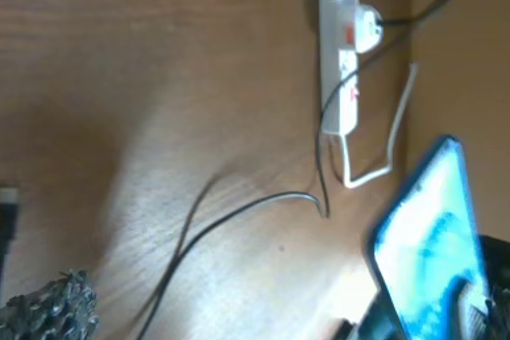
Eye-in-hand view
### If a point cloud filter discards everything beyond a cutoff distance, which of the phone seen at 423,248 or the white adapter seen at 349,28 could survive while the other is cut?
The phone.

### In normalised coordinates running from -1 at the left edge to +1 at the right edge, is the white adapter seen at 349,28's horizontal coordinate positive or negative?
Positive.

